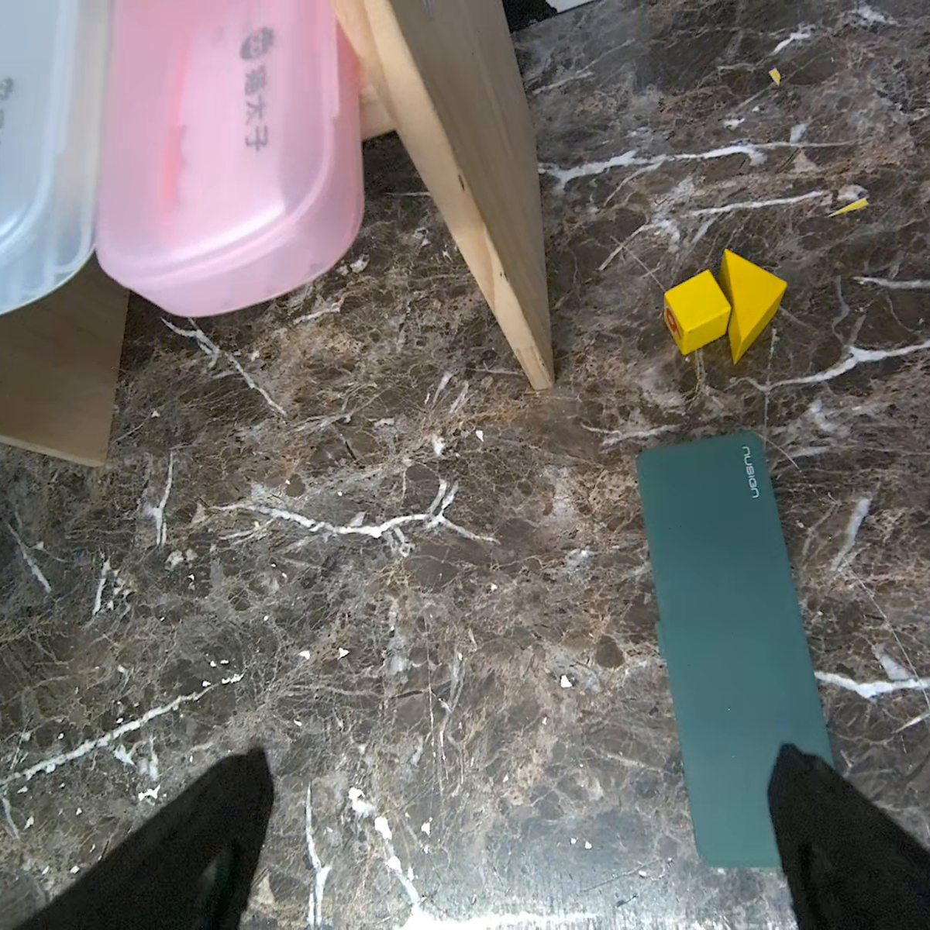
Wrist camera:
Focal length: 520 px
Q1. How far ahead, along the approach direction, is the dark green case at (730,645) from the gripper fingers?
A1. About 0.142 metres.

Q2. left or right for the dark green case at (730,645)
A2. Right.

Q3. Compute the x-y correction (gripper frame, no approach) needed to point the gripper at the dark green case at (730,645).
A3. Right 0.110 metres, then down 0.103 metres.

